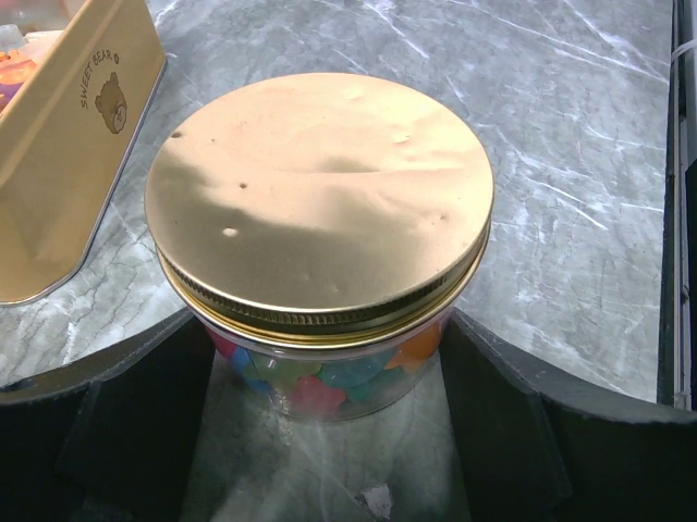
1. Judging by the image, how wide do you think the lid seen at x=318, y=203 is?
Around 76mm across.
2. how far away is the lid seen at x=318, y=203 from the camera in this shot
The depth is 94mm.
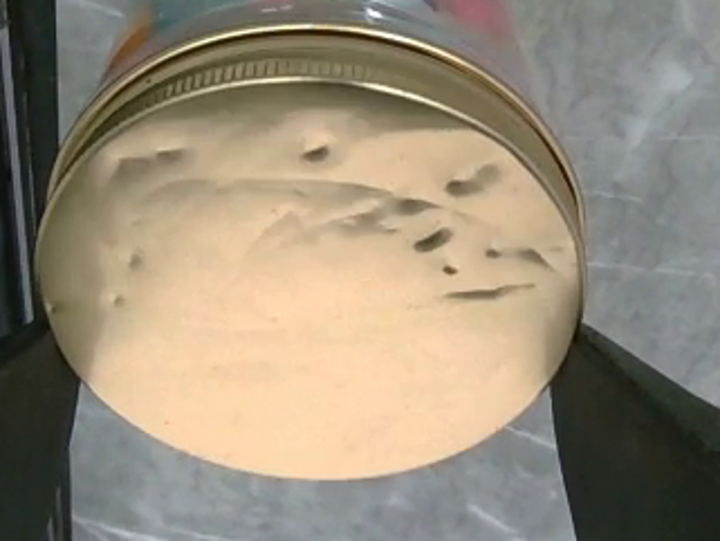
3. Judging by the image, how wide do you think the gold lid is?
Around 77mm across.
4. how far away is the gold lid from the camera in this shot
The depth is 123mm.
